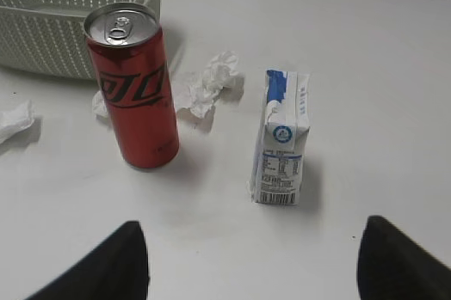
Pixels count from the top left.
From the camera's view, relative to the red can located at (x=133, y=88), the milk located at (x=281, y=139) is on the right.
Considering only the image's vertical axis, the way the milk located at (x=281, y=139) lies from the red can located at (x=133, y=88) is down.
